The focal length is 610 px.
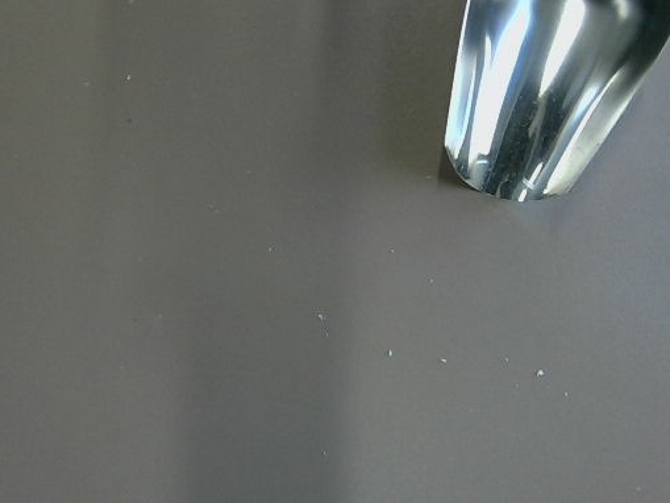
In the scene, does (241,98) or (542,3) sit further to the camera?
(241,98)

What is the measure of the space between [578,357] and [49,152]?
309 millimetres

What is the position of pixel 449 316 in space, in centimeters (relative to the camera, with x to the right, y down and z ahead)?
(6.1, 3.5, 32.3)

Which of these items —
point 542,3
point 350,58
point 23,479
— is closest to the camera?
point 542,3

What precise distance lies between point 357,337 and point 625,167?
16.8cm

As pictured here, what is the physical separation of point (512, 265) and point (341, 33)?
0.506 ft

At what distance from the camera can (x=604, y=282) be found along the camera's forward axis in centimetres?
31.4

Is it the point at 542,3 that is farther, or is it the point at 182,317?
the point at 182,317

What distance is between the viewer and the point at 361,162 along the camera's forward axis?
1.074 feet

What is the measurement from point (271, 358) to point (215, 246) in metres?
0.069

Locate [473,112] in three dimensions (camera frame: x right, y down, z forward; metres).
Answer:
(0.069, -0.069, 0.301)

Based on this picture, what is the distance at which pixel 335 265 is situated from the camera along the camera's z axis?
1.081ft

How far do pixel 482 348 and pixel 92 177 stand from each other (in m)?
0.233

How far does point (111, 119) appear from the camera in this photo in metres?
0.342

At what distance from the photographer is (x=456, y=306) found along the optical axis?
32.3 centimetres

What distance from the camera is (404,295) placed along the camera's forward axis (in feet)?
1.069

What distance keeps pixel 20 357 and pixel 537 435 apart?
28.8 centimetres

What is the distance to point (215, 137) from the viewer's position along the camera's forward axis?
13.21 inches

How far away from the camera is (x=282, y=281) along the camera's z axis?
333 mm

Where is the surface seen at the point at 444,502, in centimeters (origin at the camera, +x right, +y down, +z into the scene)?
(5.9, 13.5, 32.5)

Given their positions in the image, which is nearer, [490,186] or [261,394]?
[490,186]

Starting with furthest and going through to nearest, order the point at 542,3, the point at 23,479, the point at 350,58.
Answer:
1. the point at 23,479
2. the point at 350,58
3. the point at 542,3

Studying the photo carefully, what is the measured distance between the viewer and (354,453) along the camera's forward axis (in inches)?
12.98
